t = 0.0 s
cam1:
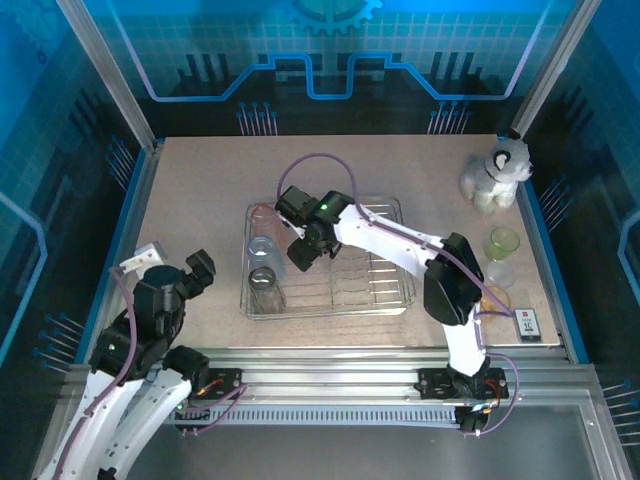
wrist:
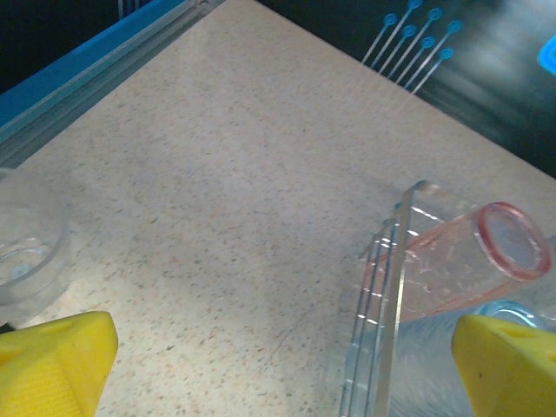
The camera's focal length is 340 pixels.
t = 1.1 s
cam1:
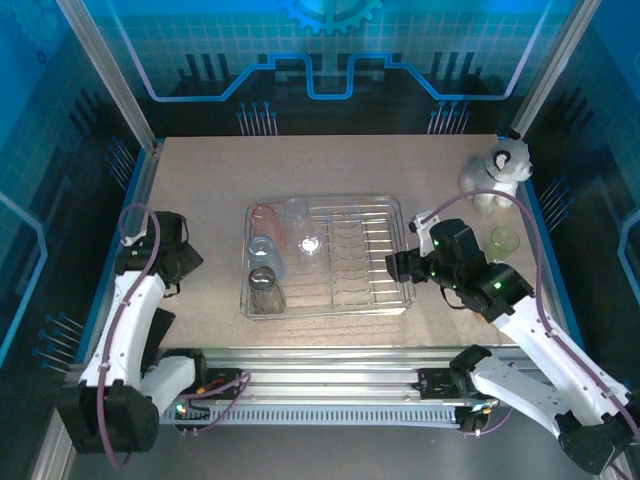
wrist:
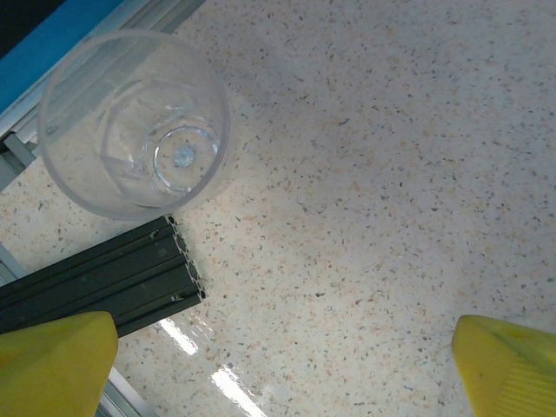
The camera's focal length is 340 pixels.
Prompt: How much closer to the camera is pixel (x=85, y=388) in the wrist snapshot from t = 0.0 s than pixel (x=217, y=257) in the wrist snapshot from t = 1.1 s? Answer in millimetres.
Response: 150 millimeters

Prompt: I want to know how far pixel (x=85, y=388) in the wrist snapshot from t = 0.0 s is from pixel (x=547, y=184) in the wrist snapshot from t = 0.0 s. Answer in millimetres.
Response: about 786 millimeters

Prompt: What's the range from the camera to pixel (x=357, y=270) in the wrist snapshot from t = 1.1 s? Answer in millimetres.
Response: about 230 millimeters

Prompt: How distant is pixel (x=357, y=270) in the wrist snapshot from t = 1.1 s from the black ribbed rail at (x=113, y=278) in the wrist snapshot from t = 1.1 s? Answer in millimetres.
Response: about 159 millimeters

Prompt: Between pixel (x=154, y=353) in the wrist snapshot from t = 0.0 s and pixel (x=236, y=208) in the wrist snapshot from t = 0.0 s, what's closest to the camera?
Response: pixel (x=154, y=353) in the wrist snapshot from t = 0.0 s

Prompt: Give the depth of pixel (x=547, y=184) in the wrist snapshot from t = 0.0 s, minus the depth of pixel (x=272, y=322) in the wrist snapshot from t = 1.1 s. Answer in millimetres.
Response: 401 millimeters

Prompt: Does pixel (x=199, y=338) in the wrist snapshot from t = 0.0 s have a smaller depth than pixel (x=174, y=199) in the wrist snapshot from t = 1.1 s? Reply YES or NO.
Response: NO

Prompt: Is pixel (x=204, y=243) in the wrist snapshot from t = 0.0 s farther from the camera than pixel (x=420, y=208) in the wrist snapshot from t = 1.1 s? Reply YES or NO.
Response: YES

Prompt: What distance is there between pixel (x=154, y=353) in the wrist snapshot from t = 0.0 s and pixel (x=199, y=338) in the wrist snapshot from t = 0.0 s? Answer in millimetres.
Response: about 37 millimeters

